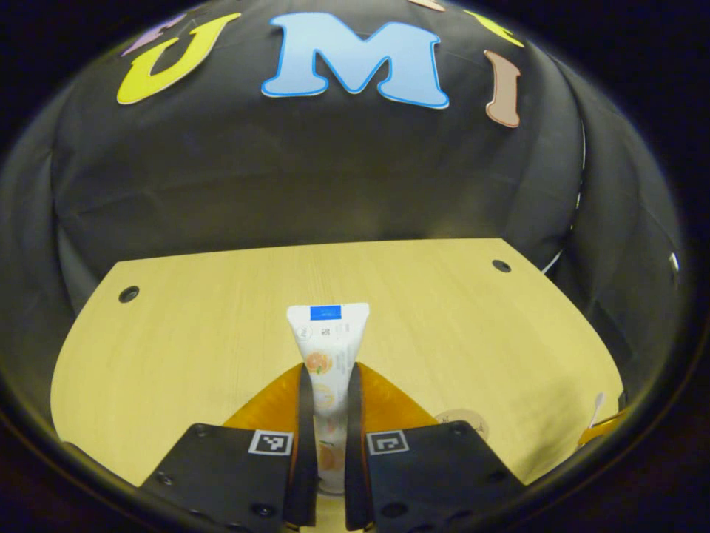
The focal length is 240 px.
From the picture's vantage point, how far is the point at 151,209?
0.40 meters

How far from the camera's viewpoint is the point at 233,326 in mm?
339

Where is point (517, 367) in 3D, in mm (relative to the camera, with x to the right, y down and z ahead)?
(278, 187, 287)

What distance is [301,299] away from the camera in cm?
41.5

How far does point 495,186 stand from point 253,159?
2.229ft

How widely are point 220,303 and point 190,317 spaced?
0.223ft

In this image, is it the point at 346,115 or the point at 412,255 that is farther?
the point at 412,255

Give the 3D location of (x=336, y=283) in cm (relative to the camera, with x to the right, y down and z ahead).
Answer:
(-3.6, 3.9, 46.2)

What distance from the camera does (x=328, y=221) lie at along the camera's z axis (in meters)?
0.57

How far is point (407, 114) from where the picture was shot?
0.41m

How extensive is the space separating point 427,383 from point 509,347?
0.18 m

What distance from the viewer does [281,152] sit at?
0.42 m

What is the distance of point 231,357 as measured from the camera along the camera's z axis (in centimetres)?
28.7

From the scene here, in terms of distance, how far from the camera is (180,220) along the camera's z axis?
1.478ft

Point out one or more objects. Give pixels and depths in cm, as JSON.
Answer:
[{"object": "white toothpaste tube", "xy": [328, 333], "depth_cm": 12.7}]

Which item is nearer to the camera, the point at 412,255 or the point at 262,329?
the point at 262,329

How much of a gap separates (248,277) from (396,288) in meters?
0.31

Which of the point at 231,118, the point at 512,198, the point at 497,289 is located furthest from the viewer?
the point at 512,198
